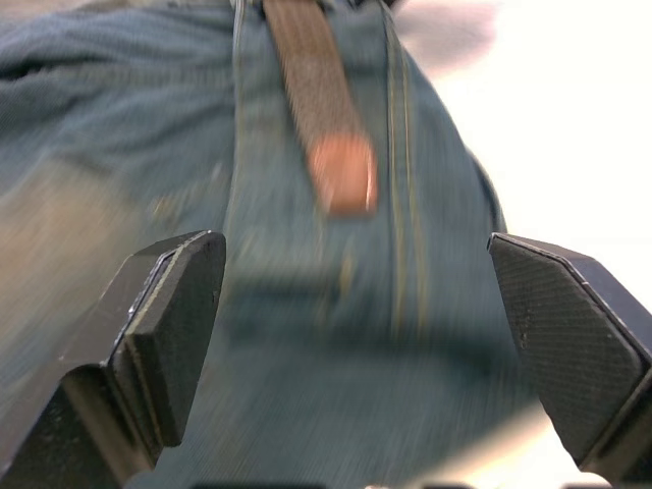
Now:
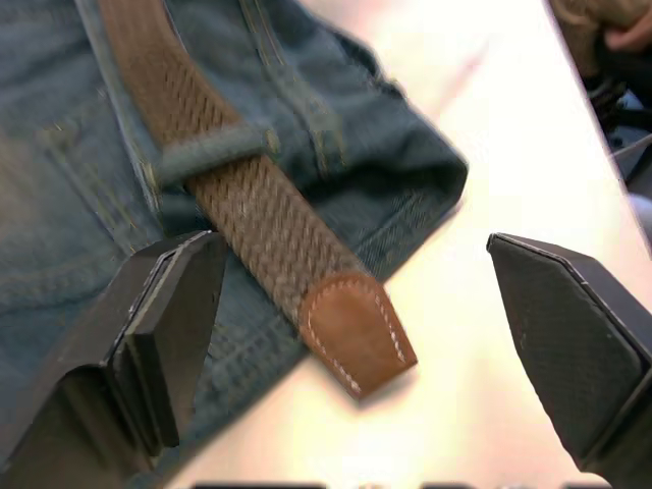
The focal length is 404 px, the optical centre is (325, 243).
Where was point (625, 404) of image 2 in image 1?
on the gripper
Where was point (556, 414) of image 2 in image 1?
on the gripper
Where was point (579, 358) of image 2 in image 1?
on the gripper
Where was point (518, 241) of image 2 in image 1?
on the gripper
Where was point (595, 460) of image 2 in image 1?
on the gripper
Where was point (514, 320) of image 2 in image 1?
on the gripper
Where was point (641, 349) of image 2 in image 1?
on the gripper
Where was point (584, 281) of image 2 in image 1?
on the gripper
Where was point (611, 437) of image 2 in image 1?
on the gripper
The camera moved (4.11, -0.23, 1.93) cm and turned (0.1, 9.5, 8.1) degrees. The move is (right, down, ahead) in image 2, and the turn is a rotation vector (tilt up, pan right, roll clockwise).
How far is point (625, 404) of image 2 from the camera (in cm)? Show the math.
Same point in image 1: it moves with the camera, so can't triangulate
Estimated depth ≈ 6.0 cm
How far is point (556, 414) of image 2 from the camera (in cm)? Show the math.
Same point in image 1: it moves with the camera, so can't triangulate
Estimated depth ≈ 7.5 cm
